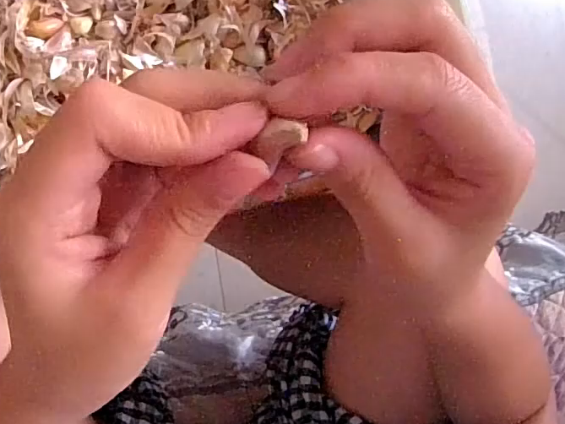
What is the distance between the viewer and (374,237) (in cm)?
14.5

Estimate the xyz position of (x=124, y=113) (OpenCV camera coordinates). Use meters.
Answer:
(-0.033, -0.021, 0.104)

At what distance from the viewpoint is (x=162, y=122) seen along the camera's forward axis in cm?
10.7

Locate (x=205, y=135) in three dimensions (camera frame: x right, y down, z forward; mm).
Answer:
(-17, -17, 110)

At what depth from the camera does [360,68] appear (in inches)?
4.51

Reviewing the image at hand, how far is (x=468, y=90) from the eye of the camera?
12.2 cm

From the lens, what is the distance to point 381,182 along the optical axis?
0.14 m

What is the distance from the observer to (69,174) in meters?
0.11

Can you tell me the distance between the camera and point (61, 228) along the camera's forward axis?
4.48 inches

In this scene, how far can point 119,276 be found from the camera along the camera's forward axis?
0.405 ft

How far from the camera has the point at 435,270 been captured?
0.15 m
